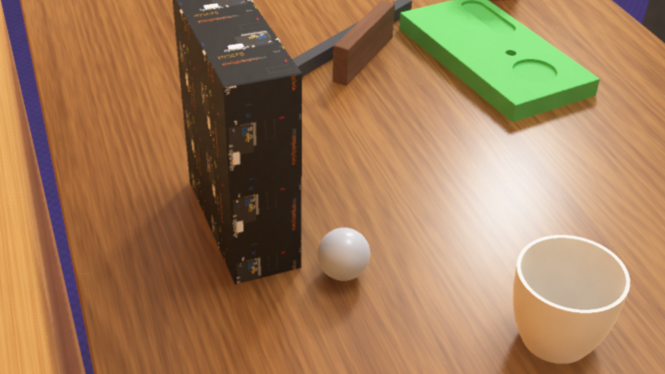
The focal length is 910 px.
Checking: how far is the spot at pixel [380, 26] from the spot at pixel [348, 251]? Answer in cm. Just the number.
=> 37.8
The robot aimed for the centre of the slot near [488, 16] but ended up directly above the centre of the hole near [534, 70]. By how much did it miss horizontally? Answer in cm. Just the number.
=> 12.4
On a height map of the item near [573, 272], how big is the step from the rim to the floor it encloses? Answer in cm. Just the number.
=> 6.6
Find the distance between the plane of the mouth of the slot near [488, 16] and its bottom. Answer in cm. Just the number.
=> 0.4
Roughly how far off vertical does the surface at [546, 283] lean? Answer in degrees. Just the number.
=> 14
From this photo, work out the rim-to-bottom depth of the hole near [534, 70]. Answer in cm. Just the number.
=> 0.4
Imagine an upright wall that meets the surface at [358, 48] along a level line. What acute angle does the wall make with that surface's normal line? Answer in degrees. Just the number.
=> 89
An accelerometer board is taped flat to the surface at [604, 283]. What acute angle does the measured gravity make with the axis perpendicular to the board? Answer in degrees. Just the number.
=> 84
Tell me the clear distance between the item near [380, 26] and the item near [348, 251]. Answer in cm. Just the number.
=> 26.8
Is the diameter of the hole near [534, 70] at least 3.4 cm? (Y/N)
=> Y
